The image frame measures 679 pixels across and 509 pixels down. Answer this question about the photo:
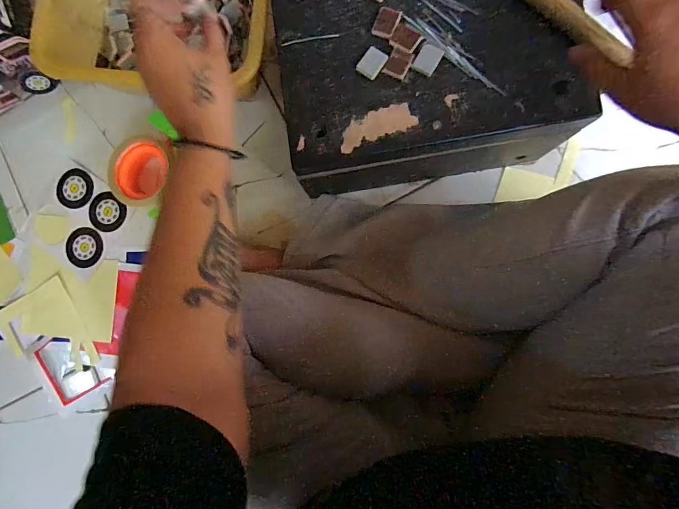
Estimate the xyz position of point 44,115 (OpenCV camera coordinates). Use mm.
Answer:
(-446, -211, 541)

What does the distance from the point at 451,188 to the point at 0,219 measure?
0.645m

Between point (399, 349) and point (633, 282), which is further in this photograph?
point (399, 349)

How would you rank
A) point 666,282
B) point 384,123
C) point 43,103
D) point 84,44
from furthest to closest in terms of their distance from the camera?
point 43,103
point 84,44
point 384,123
point 666,282

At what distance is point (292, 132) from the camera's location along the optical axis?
37.6 cm

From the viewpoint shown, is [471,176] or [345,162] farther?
[471,176]

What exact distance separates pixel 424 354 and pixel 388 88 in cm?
25.7

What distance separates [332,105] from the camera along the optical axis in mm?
374

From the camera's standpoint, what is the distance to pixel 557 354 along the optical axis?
33.8cm

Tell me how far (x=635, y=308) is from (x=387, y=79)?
0.275 metres

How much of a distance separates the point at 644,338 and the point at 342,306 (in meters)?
0.234

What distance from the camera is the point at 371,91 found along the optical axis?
0.374 metres

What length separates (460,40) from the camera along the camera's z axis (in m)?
0.371

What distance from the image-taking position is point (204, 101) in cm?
28.8

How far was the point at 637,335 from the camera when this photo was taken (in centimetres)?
30.6

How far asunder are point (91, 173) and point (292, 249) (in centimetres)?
33.9

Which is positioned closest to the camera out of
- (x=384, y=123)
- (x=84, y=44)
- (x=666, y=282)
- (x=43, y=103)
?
(x=666, y=282)

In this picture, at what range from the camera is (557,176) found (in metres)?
0.494

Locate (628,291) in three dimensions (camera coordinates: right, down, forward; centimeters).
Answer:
(21.0, 2.7, 30.9)

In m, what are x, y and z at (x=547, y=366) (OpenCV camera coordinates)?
(0.171, 0.094, 0.343)

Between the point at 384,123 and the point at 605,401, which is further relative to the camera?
the point at 384,123

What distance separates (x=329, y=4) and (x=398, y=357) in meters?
0.353

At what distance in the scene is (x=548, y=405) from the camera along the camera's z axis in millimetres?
340
